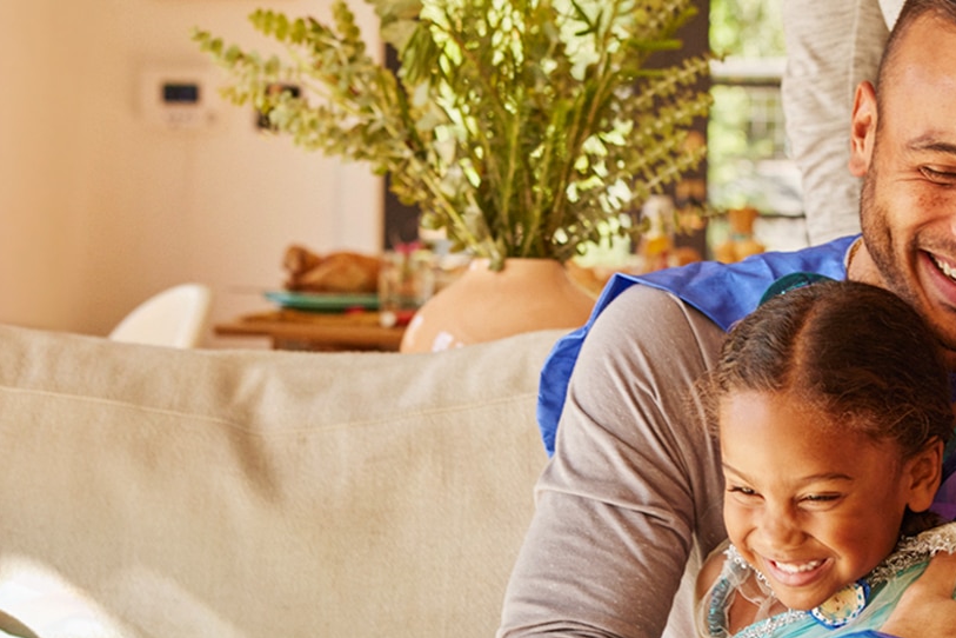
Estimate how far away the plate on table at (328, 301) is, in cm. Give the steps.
Endpoints: (266, 299), (378, 304)
Physical size ≈ 21.6 cm
Apparent size = √((378 − 266)² + (304 − 299)²) = 112 px
Focal length ≈ 1660 px
Distance = focal length × physical size / apparent size = 1660 × 21.6 / 112 = 320.1 cm
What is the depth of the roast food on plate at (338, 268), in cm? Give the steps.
Endpoints: (282, 263), (380, 276)
Physical size ≈ 19.6 cm
Apparent size = √((380 − 282)² + (276 − 263)²) = 99 px
Distance = focal length × physical size / apparent size = 1660 × 19.6 / 99 = 328.6 cm
